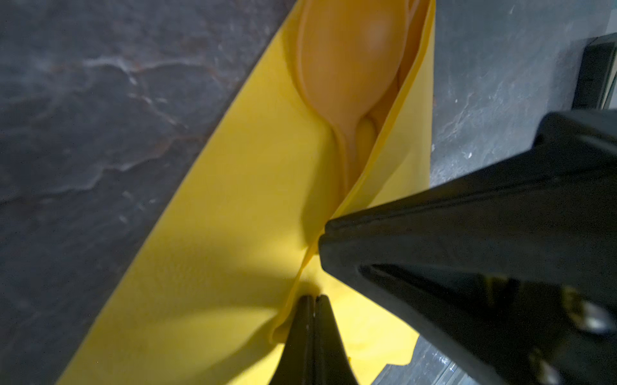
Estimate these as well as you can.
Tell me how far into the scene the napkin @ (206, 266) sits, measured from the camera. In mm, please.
Depth: 69 mm.

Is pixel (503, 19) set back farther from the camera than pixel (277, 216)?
Yes

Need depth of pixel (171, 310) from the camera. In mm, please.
Looks like 66 mm.

